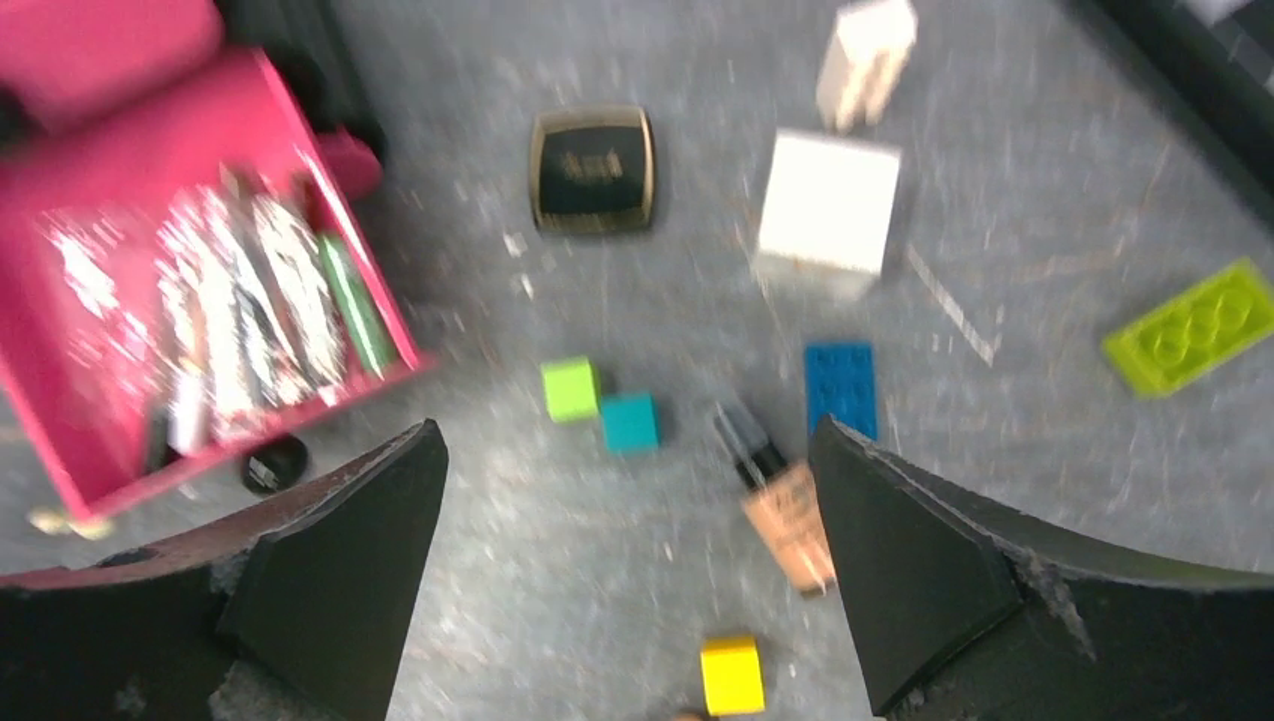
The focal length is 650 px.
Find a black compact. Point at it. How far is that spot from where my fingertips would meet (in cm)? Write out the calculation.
Where the fingertips would meet: pixel (626, 436), depth: about 15.0 cm
Black compact: pixel (591, 141), depth: about 34.4 cm
Forward = object depth - fingertip depth = 34.4 - 15.0 = 19.4 cm
Right of the fingertips: about -2.1 cm
Down from the fingertips: about -13.4 cm
Distance = sqrt(forward^2 + right^2 + down^2) = sqrt(19.4^2 + (-2.1)^2 + (-13.4)^2) = 23.7 cm
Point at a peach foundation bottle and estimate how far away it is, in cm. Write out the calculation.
Position in the image: (780, 503)
Edge pixels: (747, 410), (815, 594)
Apparent size = sqrt((815 - 747)^2 + (594 - 410)^2) = 196 px
Physical size: about 8.8 cm
Distance from the camera = focal length * physical size / apparent size = 650 * 8.8 / 196 = 29.2 cm
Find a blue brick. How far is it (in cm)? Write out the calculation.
Position in the image: (837, 367)
Edge pixels: (808, 393), (875, 390)
Apparent size = sqrt((875 - 808)^2 + (393 - 390)^2) = 67 px
Physical size: about 3.2 cm
Distance from the camera = focal length * physical size / apparent size = 650 * 3.2 / 67 = 31.0 cm
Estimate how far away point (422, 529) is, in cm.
13.4
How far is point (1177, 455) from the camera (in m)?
0.304
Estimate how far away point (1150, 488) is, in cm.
30.3
